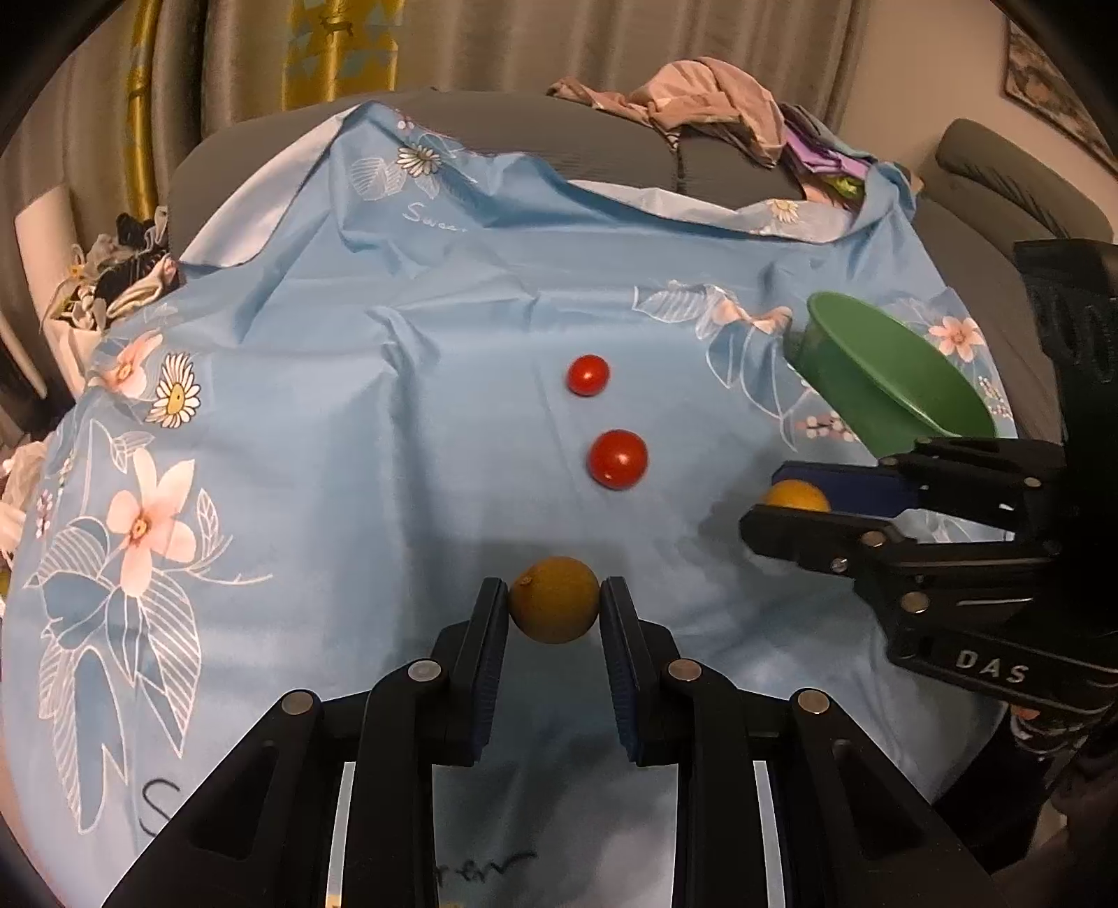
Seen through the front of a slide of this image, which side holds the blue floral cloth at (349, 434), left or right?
left

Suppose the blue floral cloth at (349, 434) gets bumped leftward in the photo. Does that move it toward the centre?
no

